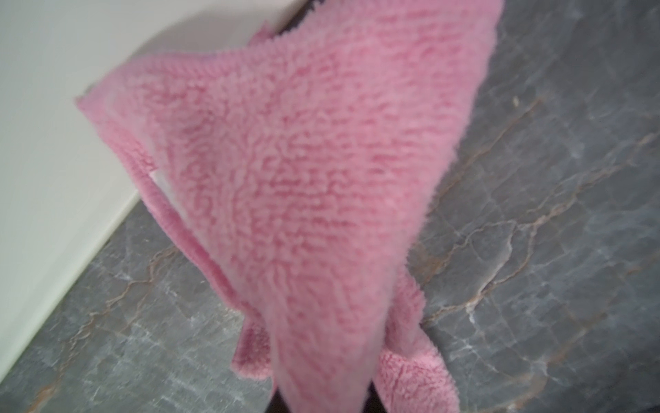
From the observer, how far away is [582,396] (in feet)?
0.380

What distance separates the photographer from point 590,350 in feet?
0.355

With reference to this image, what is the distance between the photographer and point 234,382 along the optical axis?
112 mm

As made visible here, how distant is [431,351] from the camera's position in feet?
0.328

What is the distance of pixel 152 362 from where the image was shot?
109 mm

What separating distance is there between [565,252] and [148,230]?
0.169 meters

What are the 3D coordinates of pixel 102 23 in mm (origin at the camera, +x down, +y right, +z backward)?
(-52, -69, -72)

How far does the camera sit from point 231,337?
0.105 meters

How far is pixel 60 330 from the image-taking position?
0.103 m

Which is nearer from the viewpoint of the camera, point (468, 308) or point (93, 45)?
point (93, 45)

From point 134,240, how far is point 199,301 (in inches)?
1.37

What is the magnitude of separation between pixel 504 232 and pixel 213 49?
0.123 metres

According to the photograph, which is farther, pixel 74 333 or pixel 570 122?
pixel 74 333

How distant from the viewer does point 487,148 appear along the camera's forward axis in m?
0.084

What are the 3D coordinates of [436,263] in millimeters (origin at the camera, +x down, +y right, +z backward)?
(23, 46, -96)

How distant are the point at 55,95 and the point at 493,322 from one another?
187 mm
